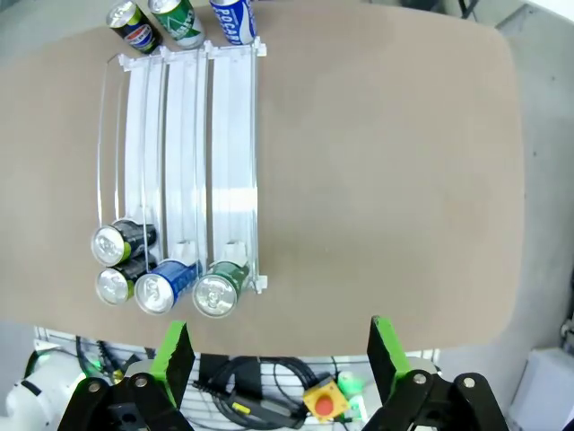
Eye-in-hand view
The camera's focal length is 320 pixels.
Q: how far between the rack seen at x=184, y=162 and the spot at x=364, y=83
A rough figure will do.
A: around 305 mm
Q: Could you tell me how far apart the spot at x=352, y=133 and the spot at x=544, y=299 really are? A rough figure will do.
A: around 1726 mm
Q: In this photo, does the rack seen at x=184, y=162 lie less than 300 mm from the point the shot was taken from?
A: no
